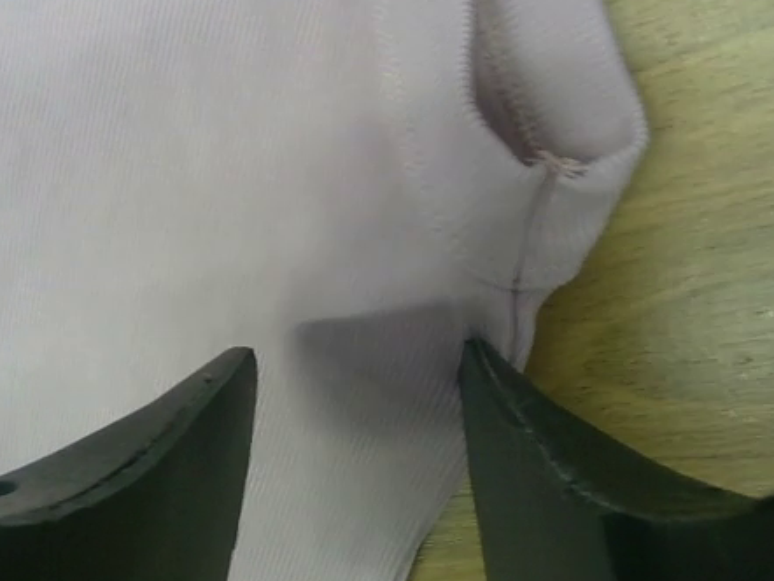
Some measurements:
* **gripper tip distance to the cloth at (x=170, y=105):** 0.072 m
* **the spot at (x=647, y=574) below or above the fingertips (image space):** below
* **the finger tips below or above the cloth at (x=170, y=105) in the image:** below
